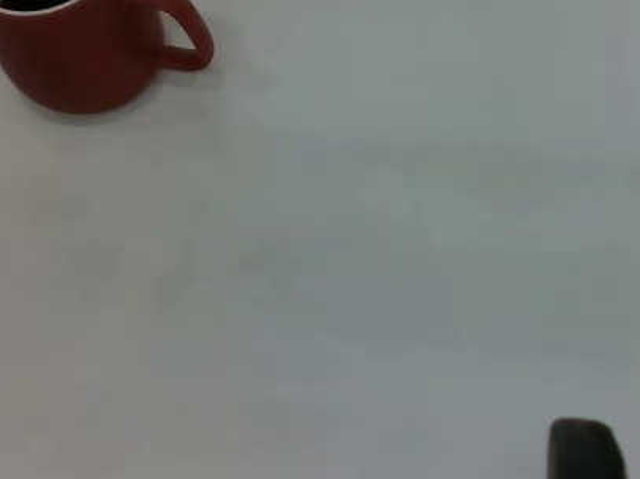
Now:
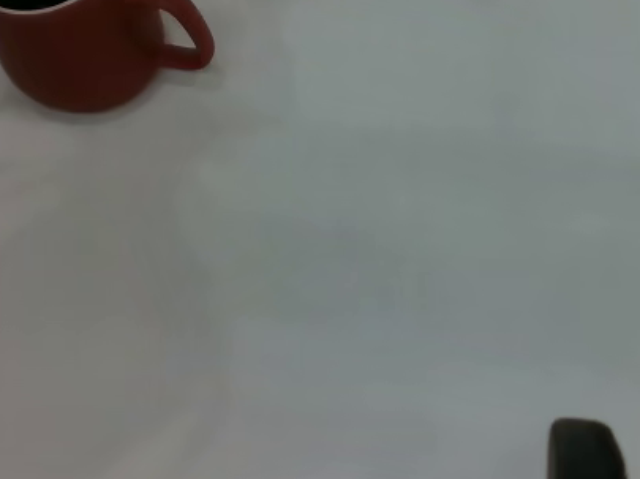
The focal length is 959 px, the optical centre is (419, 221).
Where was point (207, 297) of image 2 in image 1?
[206, 298]
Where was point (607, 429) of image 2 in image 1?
[607, 428]
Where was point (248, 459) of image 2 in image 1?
[247, 459]
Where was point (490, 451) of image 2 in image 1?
[489, 452]
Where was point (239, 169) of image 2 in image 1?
[238, 170]
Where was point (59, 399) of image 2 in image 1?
[58, 399]
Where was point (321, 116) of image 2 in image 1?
[321, 117]
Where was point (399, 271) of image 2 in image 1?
[397, 271]
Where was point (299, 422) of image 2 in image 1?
[298, 423]
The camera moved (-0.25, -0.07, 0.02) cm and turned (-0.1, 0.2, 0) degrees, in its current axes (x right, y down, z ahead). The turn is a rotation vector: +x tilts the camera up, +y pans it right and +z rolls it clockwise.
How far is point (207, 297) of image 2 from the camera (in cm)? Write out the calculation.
Same point in image 1: (206, 298)
Lens distortion: small
Corrected for the turn = (206, 298) rotated by (0.1, -0.2, 0) degrees = (203, 296)
Disparity in x = 203 - 207 = -4 px, too small to triangulate
Depth by eye ~ 52.9 cm
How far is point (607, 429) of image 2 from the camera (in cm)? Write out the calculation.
Same point in image 1: (607, 428)
Lens distortion: small
Corrected for the turn = (607, 428) rotated by (0.1, -0.2, 0) degrees = (603, 426)
Disparity in x = 603 - 607 = -4 px, too small to triangulate
Depth by eye ~ 49.0 cm
